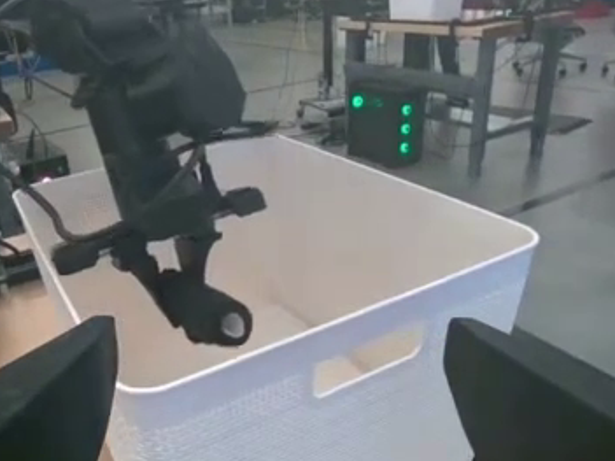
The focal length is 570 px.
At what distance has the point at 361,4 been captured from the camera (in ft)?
13.37

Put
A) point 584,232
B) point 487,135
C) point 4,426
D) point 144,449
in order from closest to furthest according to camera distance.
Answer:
point 4,426 < point 144,449 < point 584,232 < point 487,135

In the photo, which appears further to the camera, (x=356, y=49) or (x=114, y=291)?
(x=356, y=49)

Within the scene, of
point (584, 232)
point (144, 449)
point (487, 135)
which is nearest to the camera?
point (144, 449)

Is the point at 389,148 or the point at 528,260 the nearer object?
the point at 528,260

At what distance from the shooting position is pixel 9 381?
0.232ft

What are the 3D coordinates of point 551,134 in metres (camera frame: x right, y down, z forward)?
(1.748, -0.697, 4.460)

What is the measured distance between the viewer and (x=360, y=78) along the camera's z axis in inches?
161.20

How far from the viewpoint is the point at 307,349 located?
0.990 ft

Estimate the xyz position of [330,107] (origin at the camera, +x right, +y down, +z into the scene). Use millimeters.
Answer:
(155, -945, 4495)

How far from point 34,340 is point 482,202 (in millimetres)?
3008

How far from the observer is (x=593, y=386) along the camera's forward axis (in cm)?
8.1

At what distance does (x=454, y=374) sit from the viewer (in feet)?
0.34

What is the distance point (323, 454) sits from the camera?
35.3 centimetres

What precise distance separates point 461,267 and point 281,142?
26.7 cm

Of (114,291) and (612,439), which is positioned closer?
(612,439)

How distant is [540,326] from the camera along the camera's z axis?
89.39 inches

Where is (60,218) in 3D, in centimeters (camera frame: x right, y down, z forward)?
(-24.8, -1.3, 53.9)

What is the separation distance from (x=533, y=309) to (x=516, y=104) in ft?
8.28

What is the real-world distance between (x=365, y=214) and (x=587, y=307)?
6.982 feet

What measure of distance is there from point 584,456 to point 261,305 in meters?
0.64

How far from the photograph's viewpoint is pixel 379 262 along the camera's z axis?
1.763ft

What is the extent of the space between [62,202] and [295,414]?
1.182 feet
